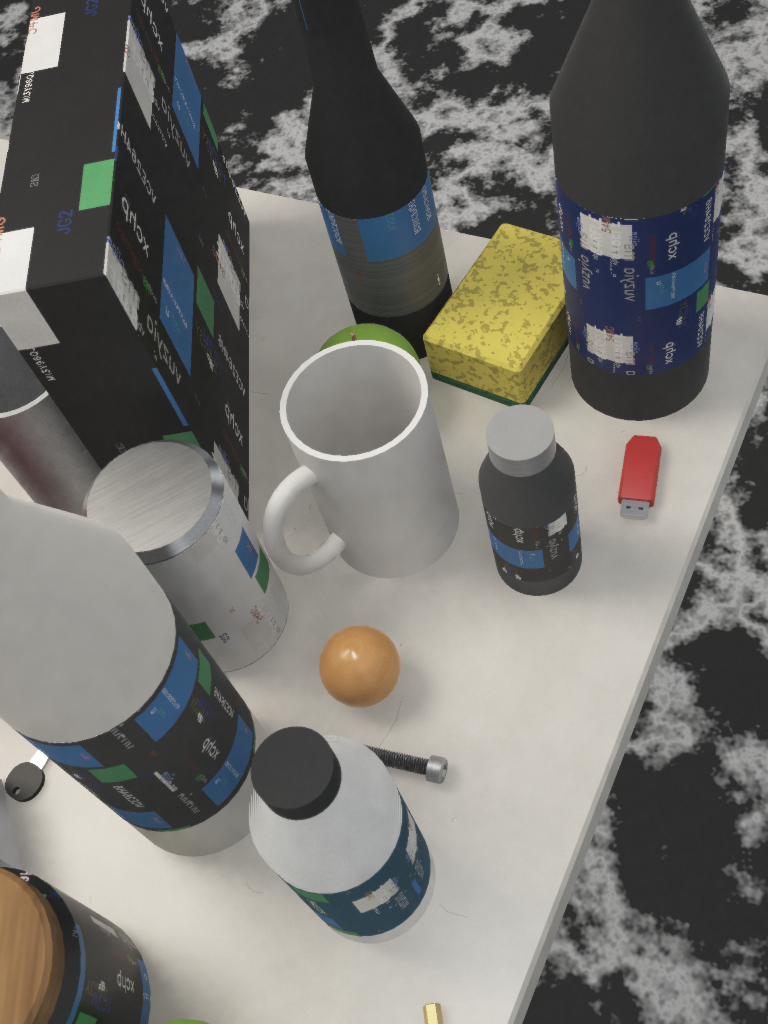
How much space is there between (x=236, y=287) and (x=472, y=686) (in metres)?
0.29

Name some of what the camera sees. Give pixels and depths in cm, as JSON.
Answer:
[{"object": "bottle", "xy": [371, 177], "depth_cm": 56.9}]

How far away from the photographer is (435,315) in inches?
26.15

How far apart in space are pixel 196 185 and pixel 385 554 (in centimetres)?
23.5

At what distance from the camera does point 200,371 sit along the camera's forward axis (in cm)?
59.3

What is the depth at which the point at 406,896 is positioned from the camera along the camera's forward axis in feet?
1.59

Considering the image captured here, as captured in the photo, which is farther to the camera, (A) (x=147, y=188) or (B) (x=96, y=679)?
(A) (x=147, y=188)

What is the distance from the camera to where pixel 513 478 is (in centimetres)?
51.4

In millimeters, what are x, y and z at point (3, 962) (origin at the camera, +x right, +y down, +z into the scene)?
(-143, 169, 434)

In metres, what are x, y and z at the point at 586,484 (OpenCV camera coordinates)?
(0.108, -0.015, 0.618)

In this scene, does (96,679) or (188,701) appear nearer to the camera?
(96,679)

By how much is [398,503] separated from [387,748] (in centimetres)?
11.9

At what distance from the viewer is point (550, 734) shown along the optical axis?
0.55 metres

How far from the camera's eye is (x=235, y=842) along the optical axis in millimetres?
548

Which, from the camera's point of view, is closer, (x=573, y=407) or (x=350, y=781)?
(x=350, y=781)

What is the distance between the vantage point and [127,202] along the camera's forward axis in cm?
51.4

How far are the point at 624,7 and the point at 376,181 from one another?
160 mm

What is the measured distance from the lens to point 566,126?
49.1 cm
